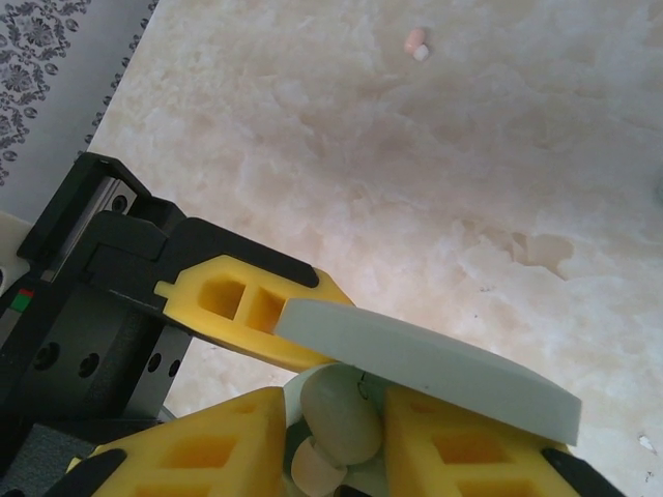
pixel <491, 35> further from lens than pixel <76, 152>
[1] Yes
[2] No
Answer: [2]
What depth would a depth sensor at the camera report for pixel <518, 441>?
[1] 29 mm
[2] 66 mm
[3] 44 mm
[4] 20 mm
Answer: [2]
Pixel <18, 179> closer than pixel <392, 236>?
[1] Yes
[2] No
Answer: [2]
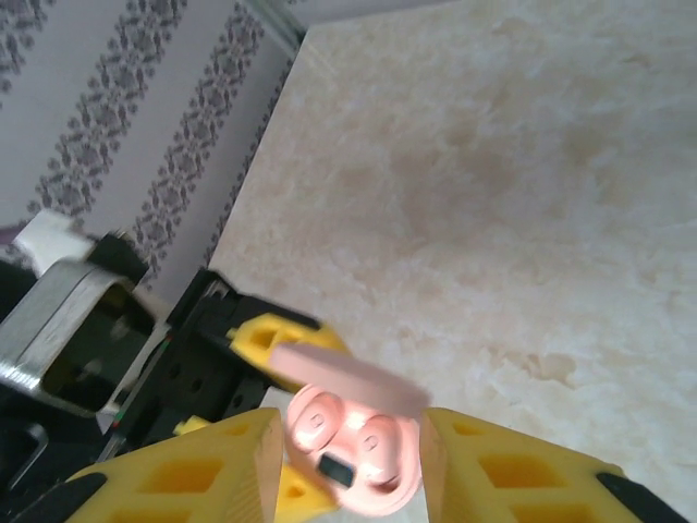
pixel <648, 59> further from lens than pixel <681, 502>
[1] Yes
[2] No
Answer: [1]
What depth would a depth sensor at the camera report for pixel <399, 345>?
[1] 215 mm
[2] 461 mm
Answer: [2]
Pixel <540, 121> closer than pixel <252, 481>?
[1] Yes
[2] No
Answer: [2]
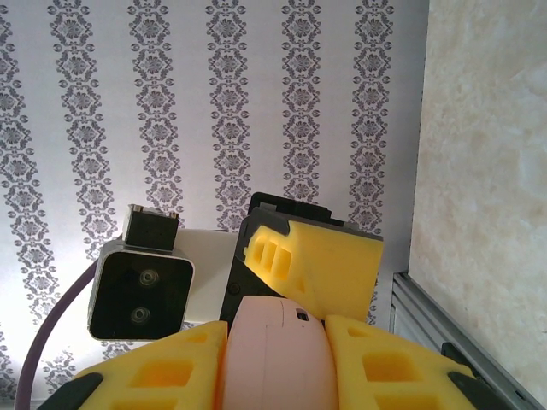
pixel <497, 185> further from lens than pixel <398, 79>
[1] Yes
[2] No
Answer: [2]
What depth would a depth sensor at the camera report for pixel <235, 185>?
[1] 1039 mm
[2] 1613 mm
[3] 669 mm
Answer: [3]
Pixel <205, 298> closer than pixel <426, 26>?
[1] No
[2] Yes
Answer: [2]
